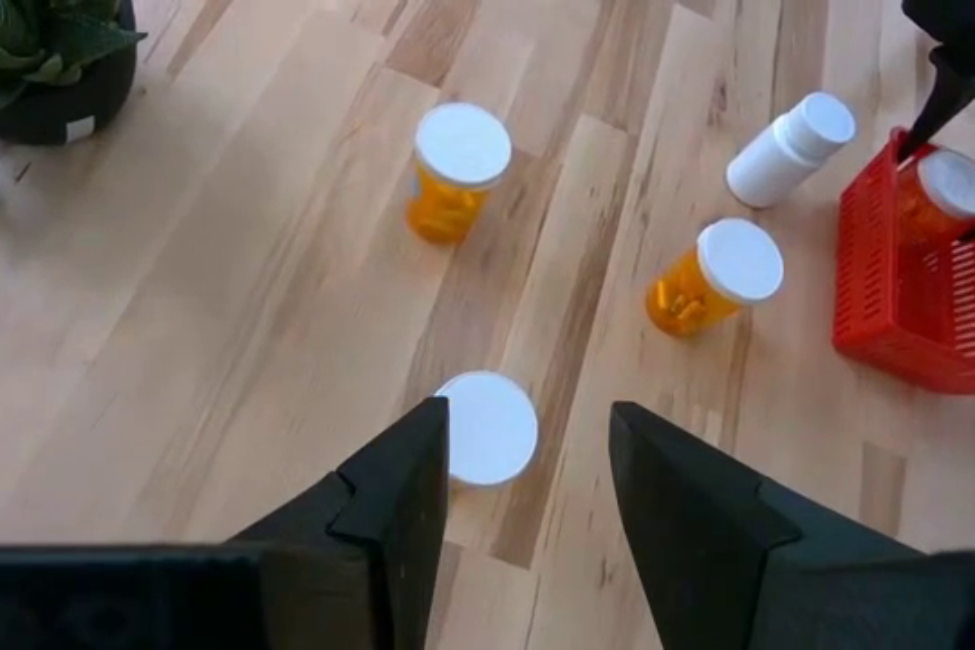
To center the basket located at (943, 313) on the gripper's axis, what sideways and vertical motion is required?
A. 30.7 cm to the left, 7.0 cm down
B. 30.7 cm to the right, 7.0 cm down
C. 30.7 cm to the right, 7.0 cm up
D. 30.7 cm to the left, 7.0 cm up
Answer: B. 30.7 cm to the right, 7.0 cm down
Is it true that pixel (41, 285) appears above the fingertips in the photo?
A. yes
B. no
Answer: A. yes
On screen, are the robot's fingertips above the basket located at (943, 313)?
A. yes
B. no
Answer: B. no
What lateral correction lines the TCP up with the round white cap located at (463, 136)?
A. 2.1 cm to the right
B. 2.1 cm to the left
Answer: B. 2.1 cm to the left
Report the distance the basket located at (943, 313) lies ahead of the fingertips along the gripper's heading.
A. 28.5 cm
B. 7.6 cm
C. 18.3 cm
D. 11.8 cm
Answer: A. 28.5 cm
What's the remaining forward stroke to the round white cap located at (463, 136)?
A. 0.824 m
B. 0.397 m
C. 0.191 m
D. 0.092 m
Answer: C. 0.191 m
